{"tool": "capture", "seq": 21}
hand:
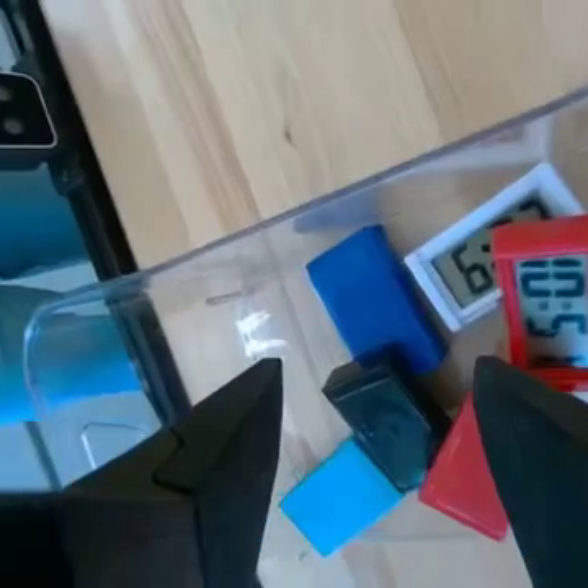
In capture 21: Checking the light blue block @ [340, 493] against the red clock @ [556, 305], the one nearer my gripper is the red clock.
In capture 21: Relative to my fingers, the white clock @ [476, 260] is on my right.
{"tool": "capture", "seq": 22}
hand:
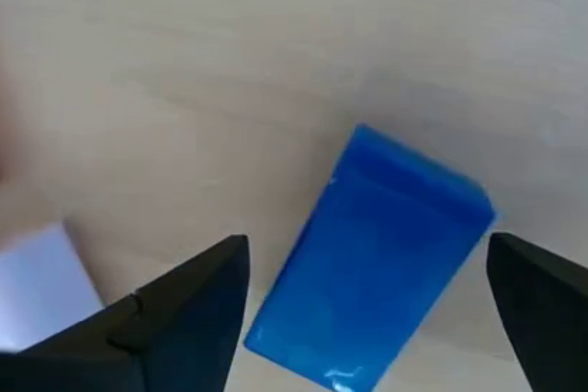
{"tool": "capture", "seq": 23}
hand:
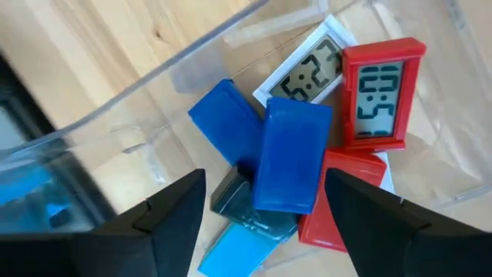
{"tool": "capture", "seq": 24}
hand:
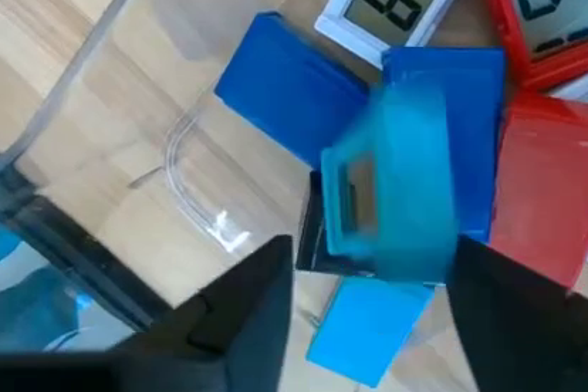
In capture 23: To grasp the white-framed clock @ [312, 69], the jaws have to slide right.
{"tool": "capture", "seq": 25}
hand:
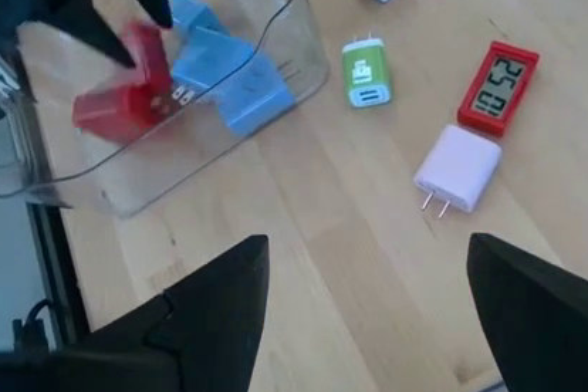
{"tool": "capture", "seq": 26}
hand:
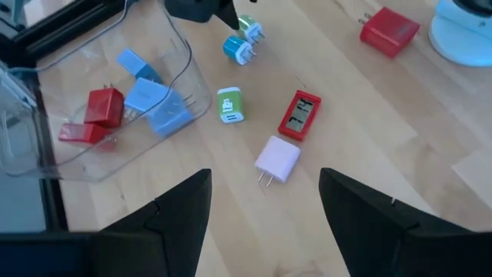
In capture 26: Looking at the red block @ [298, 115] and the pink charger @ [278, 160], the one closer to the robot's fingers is the pink charger.
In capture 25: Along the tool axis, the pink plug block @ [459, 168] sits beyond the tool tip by 0.187 metres.
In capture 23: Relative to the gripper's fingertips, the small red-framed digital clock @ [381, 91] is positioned 0.063 metres right, 0.032 metres up and 0.038 metres forward.
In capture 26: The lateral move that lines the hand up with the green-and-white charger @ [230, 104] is 0.031 metres left.
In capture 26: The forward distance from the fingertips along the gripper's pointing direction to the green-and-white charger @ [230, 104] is 0.232 metres.
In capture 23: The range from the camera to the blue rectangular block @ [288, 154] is 0.137 metres.
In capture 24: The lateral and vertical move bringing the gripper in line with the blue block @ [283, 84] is 0.027 metres left and 0.029 metres up.
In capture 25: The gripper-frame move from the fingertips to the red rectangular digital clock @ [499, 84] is 0.108 metres right, 0.003 metres up and 0.231 metres forward.
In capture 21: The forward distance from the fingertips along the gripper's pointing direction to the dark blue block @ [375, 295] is 0.108 metres.
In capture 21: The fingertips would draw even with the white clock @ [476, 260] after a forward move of 0.093 metres.
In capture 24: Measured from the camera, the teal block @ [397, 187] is 0.104 metres away.
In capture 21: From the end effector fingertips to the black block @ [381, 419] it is 0.110 metres.
